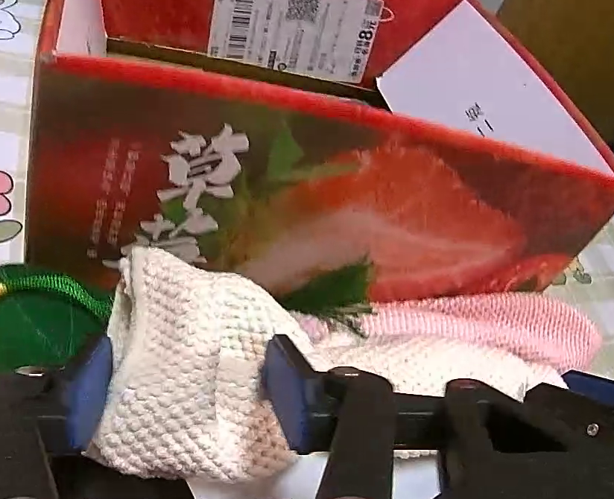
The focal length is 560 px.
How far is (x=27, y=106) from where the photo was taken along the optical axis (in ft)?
1.02

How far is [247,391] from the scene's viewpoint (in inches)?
5.79

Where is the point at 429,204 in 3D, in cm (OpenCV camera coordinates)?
(5.4, -1.9, 23.8)

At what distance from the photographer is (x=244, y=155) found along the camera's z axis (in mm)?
193

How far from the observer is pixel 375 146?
20.4 cm

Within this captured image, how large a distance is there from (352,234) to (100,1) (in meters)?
0.25

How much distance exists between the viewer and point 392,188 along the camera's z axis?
0.22 metres

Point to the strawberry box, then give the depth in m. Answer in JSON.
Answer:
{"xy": [345, 189], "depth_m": 0.218}

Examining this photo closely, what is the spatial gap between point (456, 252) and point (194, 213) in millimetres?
137

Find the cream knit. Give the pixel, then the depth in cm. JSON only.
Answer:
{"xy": [196, 353], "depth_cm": 14.9}

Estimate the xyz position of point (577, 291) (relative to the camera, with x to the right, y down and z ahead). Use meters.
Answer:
(0.229, 0.037, 0.426)

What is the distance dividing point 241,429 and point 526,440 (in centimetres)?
7.8

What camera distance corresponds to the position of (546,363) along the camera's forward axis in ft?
0.98

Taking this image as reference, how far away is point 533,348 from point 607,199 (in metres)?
0.09

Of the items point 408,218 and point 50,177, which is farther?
point 408,218

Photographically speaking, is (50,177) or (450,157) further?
(450,157)

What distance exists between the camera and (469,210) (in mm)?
249

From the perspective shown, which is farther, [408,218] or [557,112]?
[557,112]

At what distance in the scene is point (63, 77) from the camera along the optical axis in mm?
151
